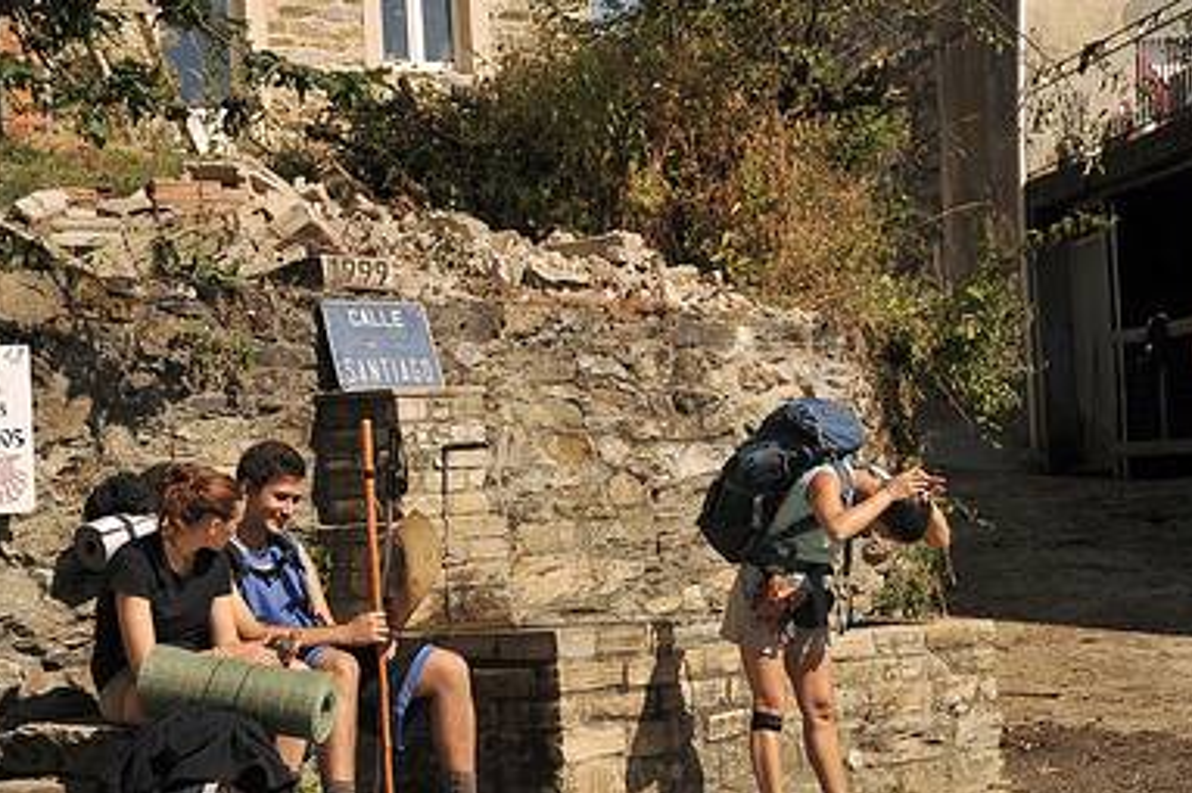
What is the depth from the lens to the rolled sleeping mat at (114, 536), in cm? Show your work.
Opposite edges: (82, 566), (153, 513)
Physical size parallel to the image plane ~ 32.1 cm
Size in pixels = sqrt((153 - 82)**2 + (566 - 513)**2) = 89 px
Focal length ~ 2300 px
Depth = focal length * physical size / size in pixels = 2300 * 32.1 / 89 = 829.6 cm
